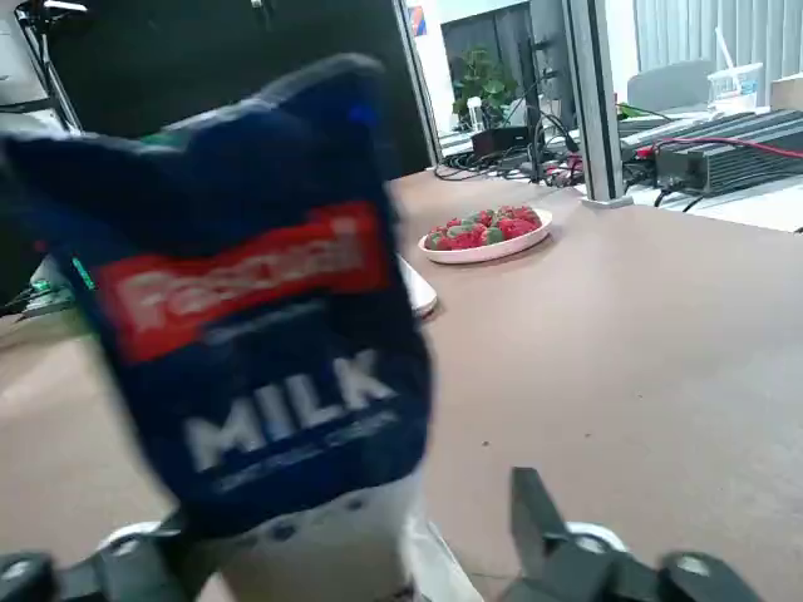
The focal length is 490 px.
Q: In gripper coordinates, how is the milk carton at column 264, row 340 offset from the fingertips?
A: Left: 1.8cm, up: 5.4cm and back: 5.7cm
